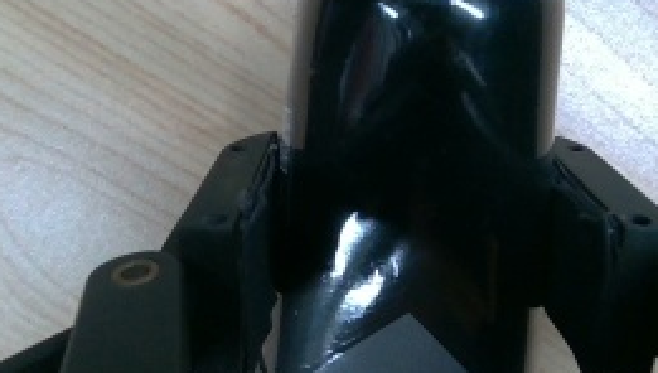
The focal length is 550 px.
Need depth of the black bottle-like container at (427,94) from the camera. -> 6.8 cm.
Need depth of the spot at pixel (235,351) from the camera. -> 7.4 cm.
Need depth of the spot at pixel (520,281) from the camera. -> 7.6 cm.
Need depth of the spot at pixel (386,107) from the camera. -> 7.0 cm.
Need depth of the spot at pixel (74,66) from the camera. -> 11.2 cm.
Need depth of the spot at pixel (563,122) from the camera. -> 10.5 cm.
